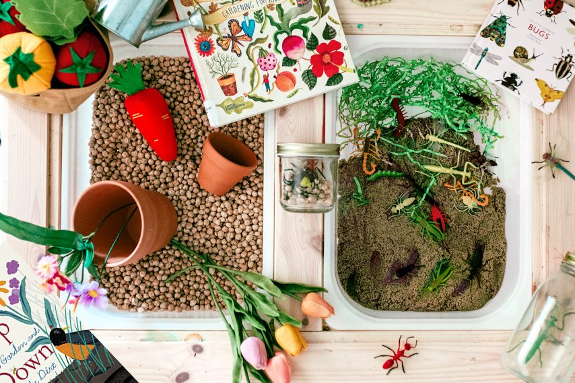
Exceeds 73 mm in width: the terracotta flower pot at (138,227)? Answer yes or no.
yes
